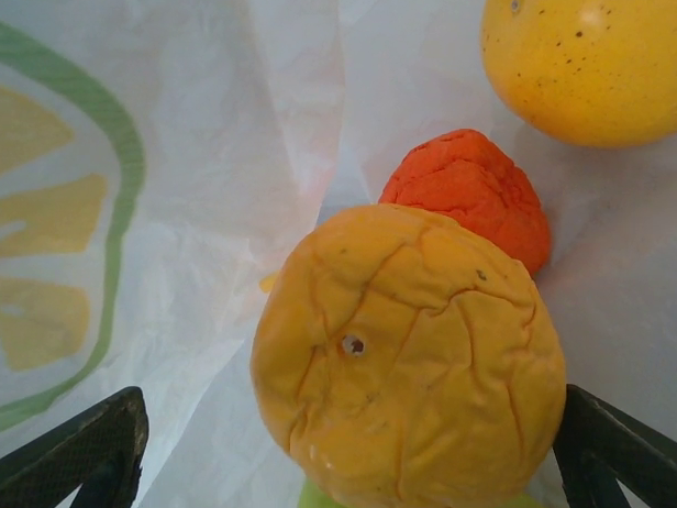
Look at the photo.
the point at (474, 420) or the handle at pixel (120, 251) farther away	handle not visible
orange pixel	(407, 362)
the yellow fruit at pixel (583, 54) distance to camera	11 centimetres
